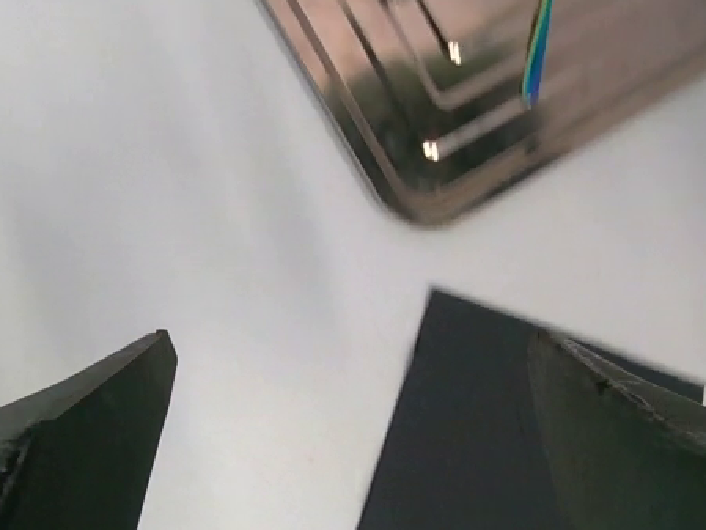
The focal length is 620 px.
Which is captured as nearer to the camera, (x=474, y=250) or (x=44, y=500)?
(x=44, y=500)

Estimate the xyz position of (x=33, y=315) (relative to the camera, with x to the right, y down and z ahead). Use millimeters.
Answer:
(-165, 26, 317)

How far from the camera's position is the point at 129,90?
332 mm

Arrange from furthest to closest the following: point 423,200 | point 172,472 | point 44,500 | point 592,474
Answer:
point 423,200 > point 172,472 > point 592,474 > point 44,500

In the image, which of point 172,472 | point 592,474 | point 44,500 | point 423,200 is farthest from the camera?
point 423,200

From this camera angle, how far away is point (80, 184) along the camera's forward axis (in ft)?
1.066

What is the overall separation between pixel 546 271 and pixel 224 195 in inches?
7.72

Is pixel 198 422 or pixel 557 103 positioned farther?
pixel 557 103

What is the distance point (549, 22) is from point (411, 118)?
0.363ft

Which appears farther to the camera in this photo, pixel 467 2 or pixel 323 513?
pixel 467 2

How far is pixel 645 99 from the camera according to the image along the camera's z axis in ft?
1.274

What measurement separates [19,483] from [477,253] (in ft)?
1.019

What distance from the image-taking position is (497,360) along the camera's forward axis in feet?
1.186

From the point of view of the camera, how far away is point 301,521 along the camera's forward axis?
33.7 centimetres

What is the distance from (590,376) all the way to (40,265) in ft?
0.962

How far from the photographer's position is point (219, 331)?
33.5 cm

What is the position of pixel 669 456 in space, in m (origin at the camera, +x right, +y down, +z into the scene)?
(0.043, 0.026, 0.083)

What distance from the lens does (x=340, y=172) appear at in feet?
1.163

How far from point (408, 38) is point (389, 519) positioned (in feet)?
0.917

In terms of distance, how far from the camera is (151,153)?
13.12 inches

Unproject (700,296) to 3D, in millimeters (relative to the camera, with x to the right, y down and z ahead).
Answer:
(223, 20, 391)

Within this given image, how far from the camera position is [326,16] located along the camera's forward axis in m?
0.356

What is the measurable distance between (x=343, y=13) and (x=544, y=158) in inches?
5.83
